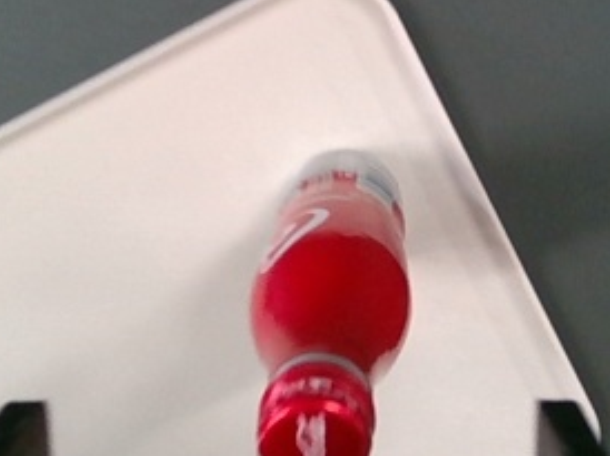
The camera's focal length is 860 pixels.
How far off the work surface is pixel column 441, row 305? Approx. 0.0 inches
